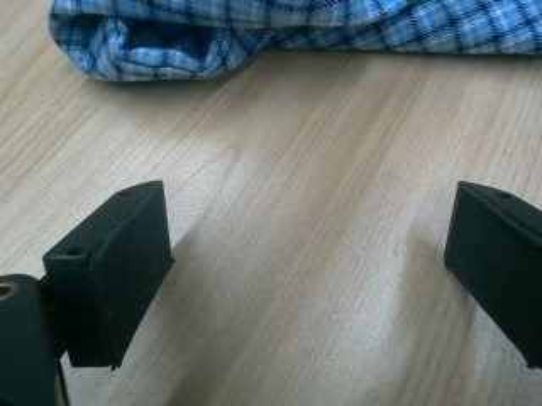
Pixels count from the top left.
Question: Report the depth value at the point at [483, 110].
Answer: 12.6 centimeters

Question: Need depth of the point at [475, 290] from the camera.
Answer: 8.2 centimeters

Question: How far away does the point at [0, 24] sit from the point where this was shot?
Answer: 14.7 centimeters

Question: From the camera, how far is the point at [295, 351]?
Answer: 9.3 centimeters

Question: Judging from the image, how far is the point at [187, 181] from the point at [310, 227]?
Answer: 4.1 centimeters

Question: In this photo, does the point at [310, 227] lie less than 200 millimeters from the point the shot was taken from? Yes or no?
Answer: yes

